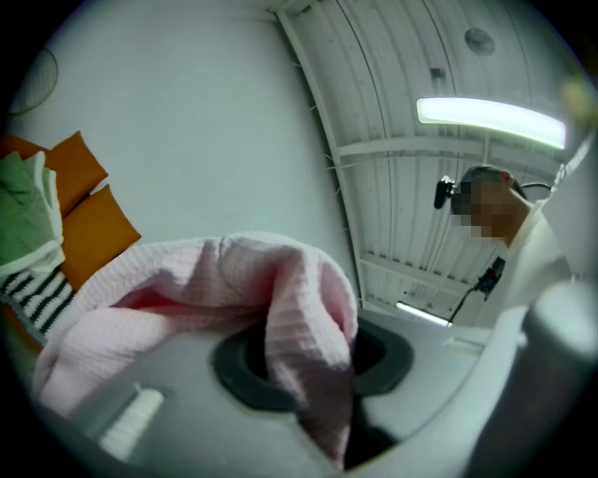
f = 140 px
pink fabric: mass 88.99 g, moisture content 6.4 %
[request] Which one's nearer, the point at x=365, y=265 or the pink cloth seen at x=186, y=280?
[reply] the pink cloth seen at x=186, y=280
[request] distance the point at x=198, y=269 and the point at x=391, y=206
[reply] 2.33 m
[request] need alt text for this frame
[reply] Fisheye view from a gripper with pink fabric at its jaws and a person wearing head-mounted gear on the right.
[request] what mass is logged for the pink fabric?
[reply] The pink fabric's mass is logged as 88.99 g.
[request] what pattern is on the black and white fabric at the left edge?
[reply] It has black and white stripes.
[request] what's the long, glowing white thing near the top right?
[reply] a ceiling light
